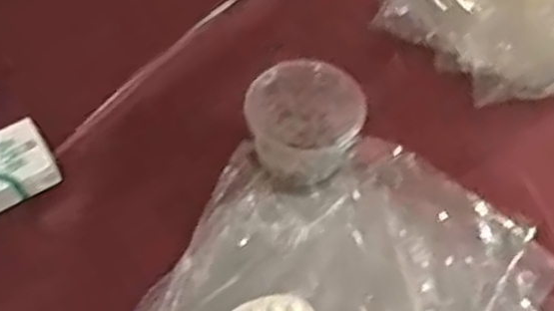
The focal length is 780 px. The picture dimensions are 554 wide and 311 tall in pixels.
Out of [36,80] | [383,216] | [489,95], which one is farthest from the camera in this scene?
[36,80]

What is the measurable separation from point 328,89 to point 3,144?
0.328 metres

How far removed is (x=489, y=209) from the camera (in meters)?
0.755

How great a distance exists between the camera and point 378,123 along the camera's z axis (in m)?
0.835

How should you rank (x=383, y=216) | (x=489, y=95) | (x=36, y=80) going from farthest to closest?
(x=36, y=80)
(x=489, y=95)
(x=383, y=216)

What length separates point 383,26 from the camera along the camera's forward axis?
0.870 meters

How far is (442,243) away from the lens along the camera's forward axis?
2.474 ft

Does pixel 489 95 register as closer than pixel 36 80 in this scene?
Yes

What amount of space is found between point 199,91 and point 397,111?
211mm

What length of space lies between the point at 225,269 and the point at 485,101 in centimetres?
32.9

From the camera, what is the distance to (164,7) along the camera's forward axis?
3.290 feet

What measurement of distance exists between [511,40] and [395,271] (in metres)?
0.280

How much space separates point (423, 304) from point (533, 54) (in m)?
0.289

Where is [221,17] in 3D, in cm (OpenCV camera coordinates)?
(-6.1, -14.9, 86.0)

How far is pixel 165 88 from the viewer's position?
83.5cm

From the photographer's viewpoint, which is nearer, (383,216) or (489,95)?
(383,216)

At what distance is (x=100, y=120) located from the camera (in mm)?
823

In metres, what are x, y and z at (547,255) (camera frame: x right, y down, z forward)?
(0.260, 0.097, 0.759)

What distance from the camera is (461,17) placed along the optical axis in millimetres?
854

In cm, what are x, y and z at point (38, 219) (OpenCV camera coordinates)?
(-24.1, 6.5, 78.1)

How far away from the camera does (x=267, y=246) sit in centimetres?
76.8
